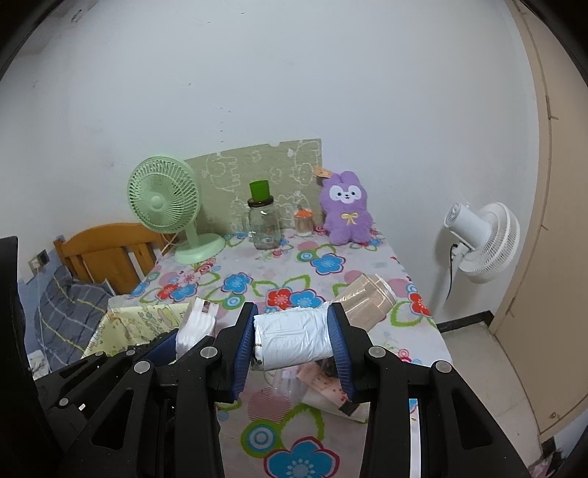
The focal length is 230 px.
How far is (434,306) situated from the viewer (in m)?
0.94

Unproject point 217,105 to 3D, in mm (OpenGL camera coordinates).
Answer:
(-232, 453, -568)

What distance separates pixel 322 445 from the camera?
0.20 meters

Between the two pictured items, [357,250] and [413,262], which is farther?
[413,262]

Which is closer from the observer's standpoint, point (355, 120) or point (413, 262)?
point (355, 120)

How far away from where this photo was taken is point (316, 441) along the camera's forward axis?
0.20 m

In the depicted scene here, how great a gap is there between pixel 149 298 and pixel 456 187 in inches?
41.54

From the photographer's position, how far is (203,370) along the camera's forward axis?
2.64 inches

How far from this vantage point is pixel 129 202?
50.0 centimetres

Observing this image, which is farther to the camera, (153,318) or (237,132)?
(237,132)

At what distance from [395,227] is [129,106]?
1079mm

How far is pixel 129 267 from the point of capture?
848 millimetres

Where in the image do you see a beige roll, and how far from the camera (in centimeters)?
[365,300], 12.4 centimeters

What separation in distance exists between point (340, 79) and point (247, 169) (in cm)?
41.0

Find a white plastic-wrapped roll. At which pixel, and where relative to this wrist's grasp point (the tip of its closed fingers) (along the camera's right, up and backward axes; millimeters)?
(292, 340), offset (-1, -8, 22)

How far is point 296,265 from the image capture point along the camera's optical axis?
0.55 metres

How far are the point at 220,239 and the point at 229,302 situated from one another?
30.1 cm

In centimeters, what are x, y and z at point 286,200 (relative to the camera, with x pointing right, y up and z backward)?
(-2.0, 16.8, -72.2)

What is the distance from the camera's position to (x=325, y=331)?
0.11 meters
